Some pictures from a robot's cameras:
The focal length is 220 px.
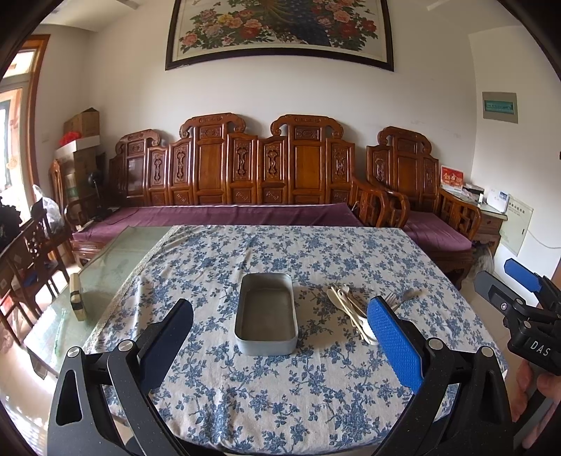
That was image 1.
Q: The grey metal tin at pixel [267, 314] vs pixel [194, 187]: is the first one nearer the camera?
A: yes
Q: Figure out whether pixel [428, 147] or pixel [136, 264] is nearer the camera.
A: pixel [136, 264]
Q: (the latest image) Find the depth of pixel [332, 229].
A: 0.90m
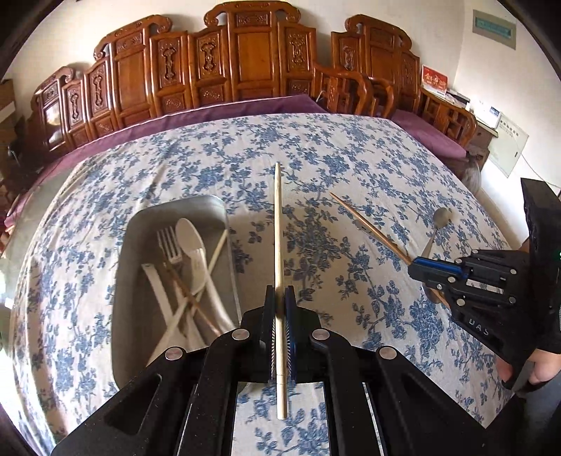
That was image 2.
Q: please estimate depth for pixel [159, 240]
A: 0.24m
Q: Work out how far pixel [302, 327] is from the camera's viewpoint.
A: 0.09m
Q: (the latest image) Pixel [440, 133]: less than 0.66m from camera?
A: no
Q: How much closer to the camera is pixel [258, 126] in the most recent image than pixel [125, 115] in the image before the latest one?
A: 0.82m
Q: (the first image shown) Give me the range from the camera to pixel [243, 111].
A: 1.36m
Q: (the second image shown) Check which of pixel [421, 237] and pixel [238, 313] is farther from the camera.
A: pixel [421, 237]
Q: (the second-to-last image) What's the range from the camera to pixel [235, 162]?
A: 1.45m
